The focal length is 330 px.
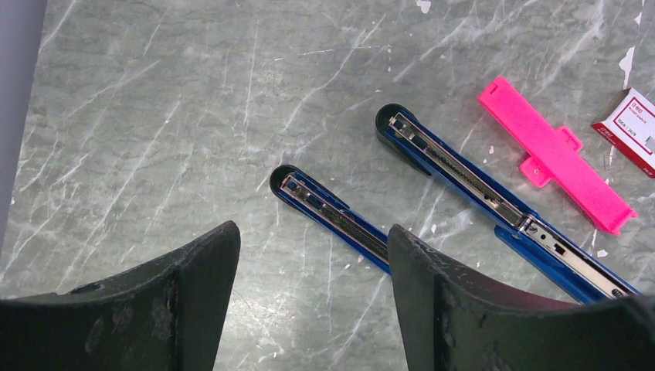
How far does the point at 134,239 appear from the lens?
28.9cm

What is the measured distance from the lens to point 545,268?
0.893ft

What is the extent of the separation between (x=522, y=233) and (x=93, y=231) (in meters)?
0.357

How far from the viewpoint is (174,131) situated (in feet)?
0.944

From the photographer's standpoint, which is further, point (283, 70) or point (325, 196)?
point (283, 70)

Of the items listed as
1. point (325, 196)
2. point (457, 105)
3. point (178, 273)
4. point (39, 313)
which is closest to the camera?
point (39, 313)

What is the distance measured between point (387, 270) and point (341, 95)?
14.9 cm

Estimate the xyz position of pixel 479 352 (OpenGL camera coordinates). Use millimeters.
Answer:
(28, -30, -60)

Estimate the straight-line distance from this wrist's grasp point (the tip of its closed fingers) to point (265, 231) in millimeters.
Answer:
146

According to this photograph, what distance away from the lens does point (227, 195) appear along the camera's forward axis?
28.7cm

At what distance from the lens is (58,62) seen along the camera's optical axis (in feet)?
0.950

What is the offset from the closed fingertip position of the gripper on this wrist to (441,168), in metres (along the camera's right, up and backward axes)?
(0.095, 0.033, -0.110)

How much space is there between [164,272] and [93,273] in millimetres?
266

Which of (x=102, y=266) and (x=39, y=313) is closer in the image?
(x=39, y=313)

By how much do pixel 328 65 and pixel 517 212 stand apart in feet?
0.639

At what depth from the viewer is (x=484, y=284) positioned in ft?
0.267

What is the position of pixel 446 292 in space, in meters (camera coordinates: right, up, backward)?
(0.028, -0.024, -0.077)

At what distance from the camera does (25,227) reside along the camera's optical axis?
0.956 ft

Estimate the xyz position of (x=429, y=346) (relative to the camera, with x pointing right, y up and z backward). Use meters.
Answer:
(0.027, -0.042, -0.088)

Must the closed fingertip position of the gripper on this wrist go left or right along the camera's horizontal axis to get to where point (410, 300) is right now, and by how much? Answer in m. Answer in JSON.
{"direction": "right", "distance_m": 0.033}

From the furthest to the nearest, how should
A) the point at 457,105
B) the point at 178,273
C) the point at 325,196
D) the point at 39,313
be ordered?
1. the point at 457,105
2. the point at 325,196
3. the point at 178,273
4. the point at 39,313

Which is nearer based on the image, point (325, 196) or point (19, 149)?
point (325, 196)

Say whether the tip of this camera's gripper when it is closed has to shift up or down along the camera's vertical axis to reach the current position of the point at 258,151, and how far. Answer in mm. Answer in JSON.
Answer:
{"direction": "up", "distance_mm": 48}

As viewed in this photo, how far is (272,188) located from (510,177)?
0.658 feet

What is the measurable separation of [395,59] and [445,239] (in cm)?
15.9

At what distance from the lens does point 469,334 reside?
0.064m

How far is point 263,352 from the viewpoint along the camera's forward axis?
28.7 cm
